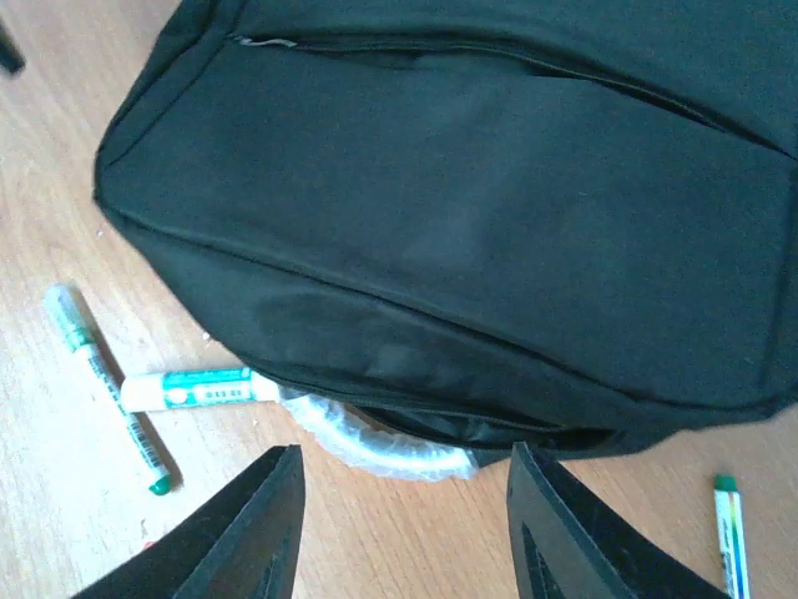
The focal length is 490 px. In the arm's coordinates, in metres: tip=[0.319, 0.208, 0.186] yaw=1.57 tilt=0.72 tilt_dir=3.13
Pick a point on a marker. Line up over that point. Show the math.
Marker: at (59, 302)
Going straight down, the gripper lands at: (402, 447)
Error right in the image ≈ -0.197 m
Error up in the image ≈ 0.076 m
Image right, in the arm's axes = (cos(yaw), sin(yaw)) = (cos(1.57), sin(1.57)) = (0.001, 1.000)
Image up, in the arm's axes = (-sin(yaw), cos(yaw)) = (-1.000, 0.001)
Move = error right × image right + error up × image up = -0.197 × (0.001, 1.000) + 0.076 × (-1.000, 0.001) = (-0.076, -0.197) m
Target = tip + move = (0.319, 0.208) + (-0.076, -0.197) = (0.243, 0.011) m
Distance to move = √((-0.076)² + (-0.197)²) = 0.211 m
Already lined up (within 0.02 m)? 0.211 ≥ 0.02, so no
